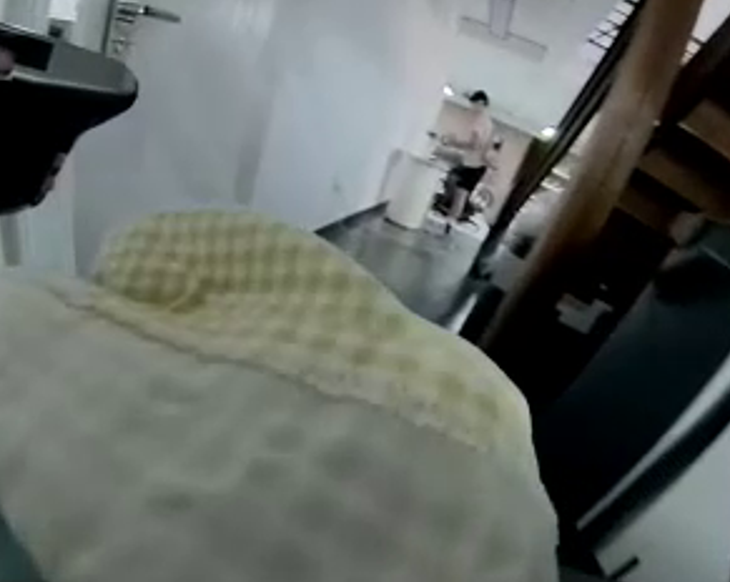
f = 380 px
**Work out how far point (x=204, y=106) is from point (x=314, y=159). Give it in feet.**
3.7 ft

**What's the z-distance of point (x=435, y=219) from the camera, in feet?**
15.2 ft

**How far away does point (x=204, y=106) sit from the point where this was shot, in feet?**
3.5 ft

